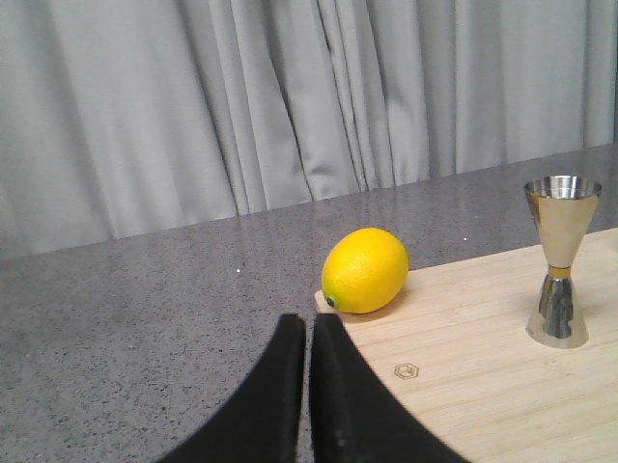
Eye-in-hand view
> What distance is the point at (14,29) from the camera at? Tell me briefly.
The depth is 0.614m.
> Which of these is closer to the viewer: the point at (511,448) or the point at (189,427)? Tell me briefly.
the point at (511,448)
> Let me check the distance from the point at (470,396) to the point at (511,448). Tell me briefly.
Around 0.043m.
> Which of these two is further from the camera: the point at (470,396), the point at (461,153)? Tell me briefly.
The farther one is the point at (461,153).
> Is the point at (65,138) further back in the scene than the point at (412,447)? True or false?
true
